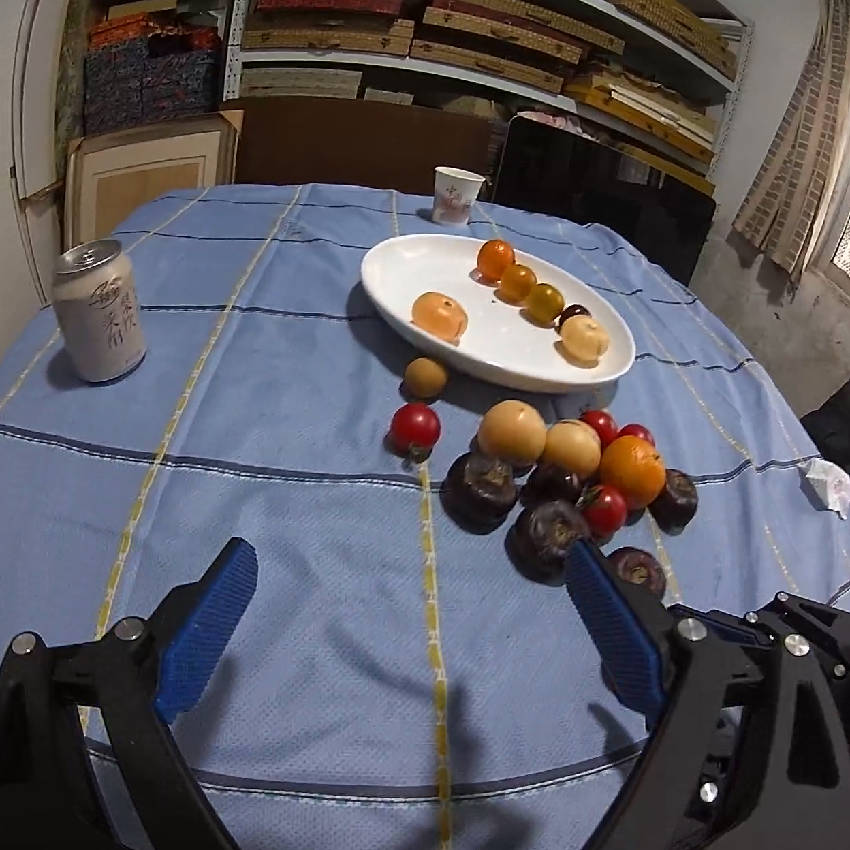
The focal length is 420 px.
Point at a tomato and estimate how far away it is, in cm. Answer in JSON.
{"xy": [414, 429], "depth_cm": 23.6}
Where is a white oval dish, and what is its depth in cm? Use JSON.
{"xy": [505, 349], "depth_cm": 33.5}
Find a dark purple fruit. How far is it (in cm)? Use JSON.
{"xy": [675, 506], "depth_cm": 23.5}
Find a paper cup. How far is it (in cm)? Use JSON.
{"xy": [455, 186], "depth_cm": 51.1}
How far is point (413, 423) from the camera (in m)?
0.24
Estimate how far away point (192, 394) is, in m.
0.25
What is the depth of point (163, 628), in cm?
7.0
